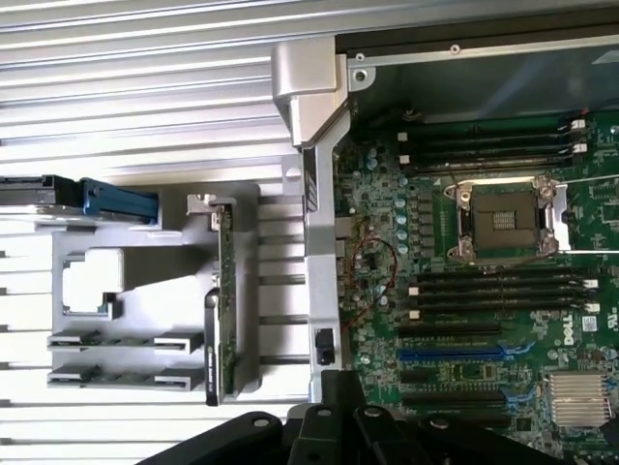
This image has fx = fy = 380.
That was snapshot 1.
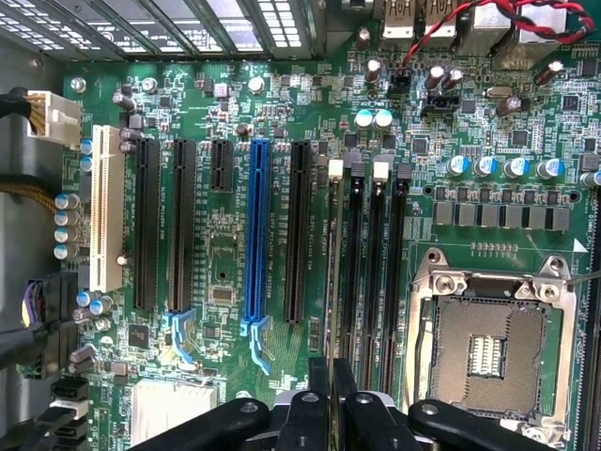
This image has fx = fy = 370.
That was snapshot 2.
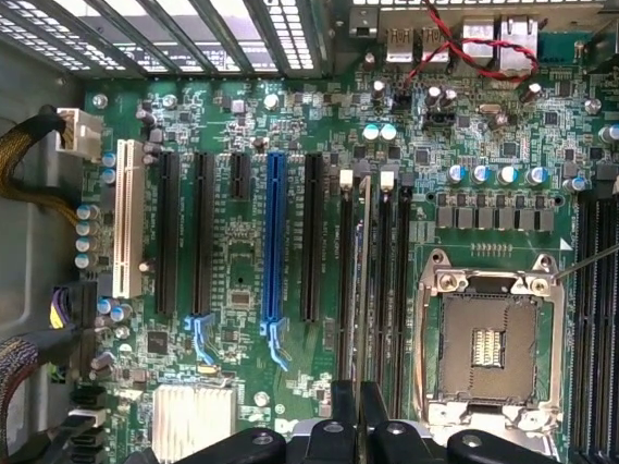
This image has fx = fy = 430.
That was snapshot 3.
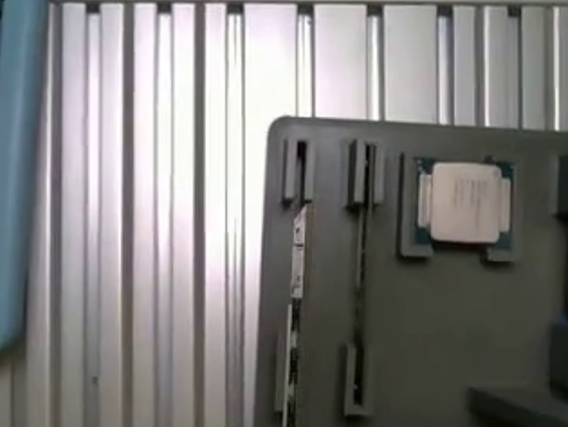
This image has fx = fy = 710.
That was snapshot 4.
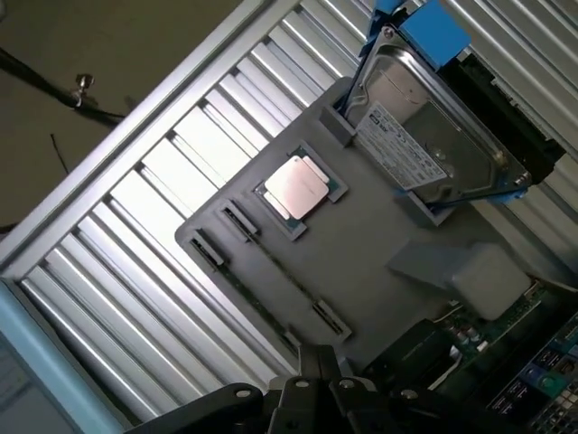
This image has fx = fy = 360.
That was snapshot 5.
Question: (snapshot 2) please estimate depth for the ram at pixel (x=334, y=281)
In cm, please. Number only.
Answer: 18.6

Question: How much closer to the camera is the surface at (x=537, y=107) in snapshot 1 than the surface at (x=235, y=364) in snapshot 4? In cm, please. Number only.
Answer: 7.0

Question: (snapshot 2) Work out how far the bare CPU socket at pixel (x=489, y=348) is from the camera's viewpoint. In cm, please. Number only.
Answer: 18.0

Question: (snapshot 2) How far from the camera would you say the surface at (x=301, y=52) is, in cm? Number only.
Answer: 17.9

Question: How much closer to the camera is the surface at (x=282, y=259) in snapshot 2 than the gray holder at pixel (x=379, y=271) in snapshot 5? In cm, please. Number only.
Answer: 11.0

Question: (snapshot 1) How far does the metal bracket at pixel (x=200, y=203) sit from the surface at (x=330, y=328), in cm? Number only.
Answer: 12.4

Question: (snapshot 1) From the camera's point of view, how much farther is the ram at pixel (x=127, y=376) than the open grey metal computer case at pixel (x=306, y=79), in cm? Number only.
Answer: 16.9

